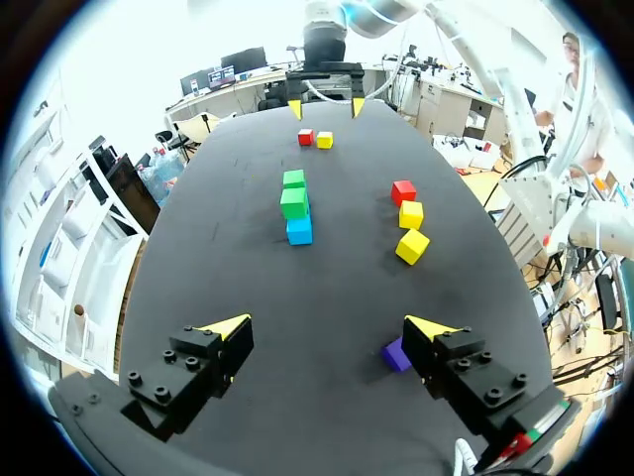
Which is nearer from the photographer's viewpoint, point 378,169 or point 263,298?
point 263,298

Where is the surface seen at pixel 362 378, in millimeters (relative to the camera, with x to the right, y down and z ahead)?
(37, 143, 184)

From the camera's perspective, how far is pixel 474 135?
171.2cm

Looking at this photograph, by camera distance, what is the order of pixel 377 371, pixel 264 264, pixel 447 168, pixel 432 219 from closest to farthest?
pixel 377 371 → pixel 264 264 → pixel 432 219 → pixel 447 168

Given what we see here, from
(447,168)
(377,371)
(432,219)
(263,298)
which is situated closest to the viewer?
(377,371)

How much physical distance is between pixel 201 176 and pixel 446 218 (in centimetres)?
53.8

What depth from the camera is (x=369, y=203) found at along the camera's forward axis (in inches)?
13.13

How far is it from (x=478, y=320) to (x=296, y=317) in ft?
0.771

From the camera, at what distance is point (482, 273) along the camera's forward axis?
244mm

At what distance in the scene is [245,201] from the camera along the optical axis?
355 mm

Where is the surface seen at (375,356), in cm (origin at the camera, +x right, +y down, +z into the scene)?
(5.3, 12.3, 19.8)

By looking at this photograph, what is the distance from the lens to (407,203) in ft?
0.944

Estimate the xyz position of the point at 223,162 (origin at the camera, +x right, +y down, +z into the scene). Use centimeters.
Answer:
(-26.3, -20.5, 45.7)

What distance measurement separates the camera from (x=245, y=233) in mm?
309

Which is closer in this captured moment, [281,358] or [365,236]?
[281,358]

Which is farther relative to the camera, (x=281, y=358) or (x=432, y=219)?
(x=432, y=219)

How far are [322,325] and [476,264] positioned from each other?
0.241 meters

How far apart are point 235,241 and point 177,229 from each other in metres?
0.148

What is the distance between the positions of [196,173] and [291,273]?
15.98 inches

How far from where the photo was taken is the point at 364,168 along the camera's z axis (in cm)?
39.6

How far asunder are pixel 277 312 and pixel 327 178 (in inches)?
10.22

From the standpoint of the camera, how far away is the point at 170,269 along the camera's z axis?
0.896 ft

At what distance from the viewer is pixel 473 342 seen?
0.060m
